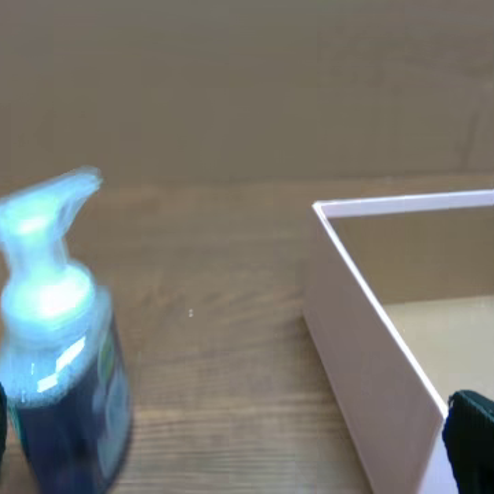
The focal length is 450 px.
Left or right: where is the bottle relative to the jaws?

left

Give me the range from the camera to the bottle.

19.6cm

